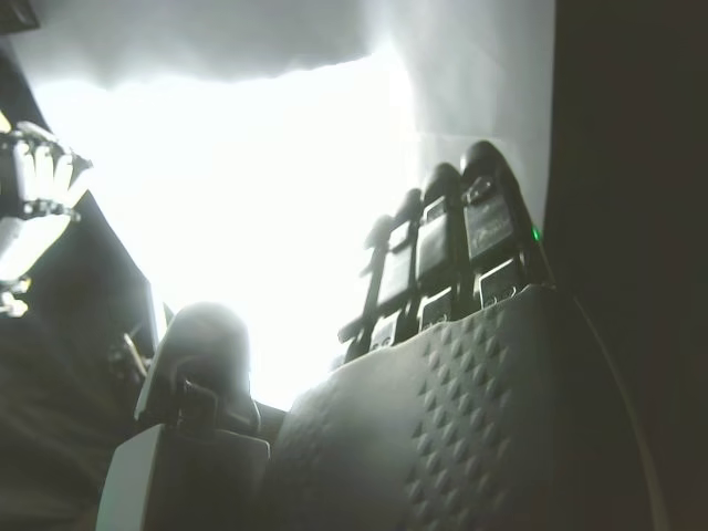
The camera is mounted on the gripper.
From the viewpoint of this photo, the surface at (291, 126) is 15.5in away.
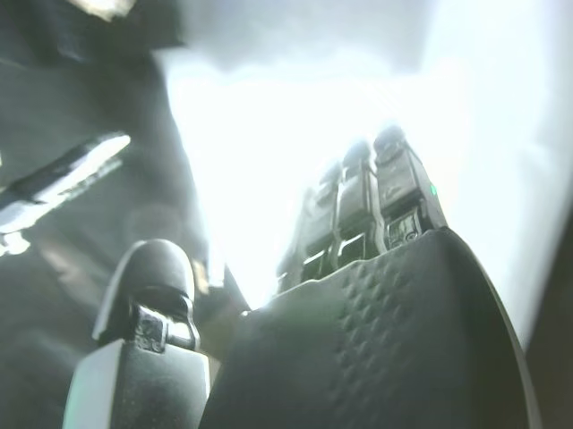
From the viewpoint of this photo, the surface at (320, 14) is 15.1in away.
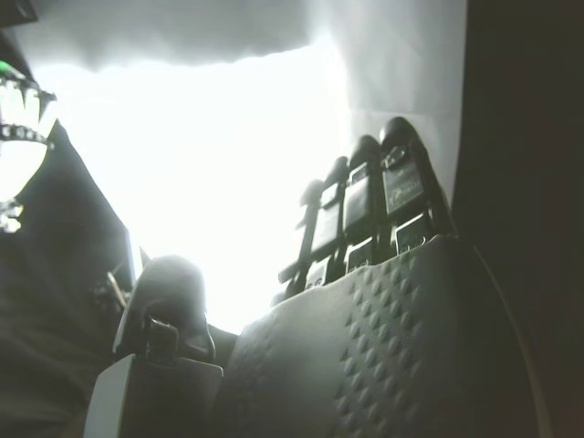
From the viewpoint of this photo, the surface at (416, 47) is 9.0in away.
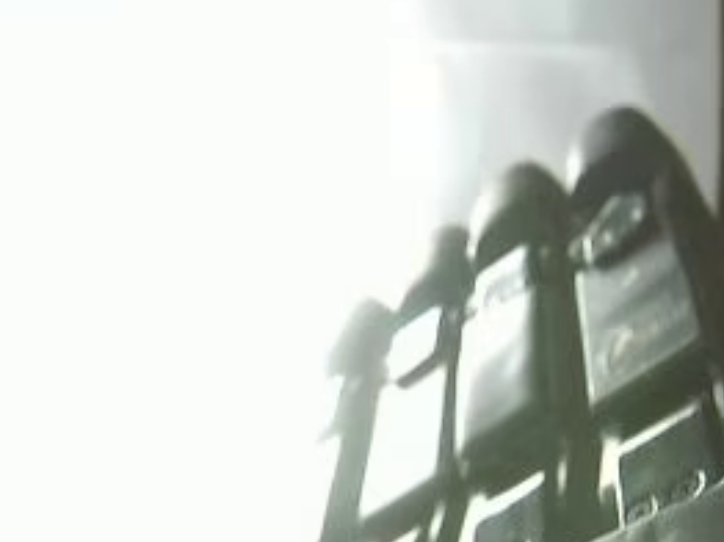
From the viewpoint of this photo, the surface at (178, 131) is 16.1in away.
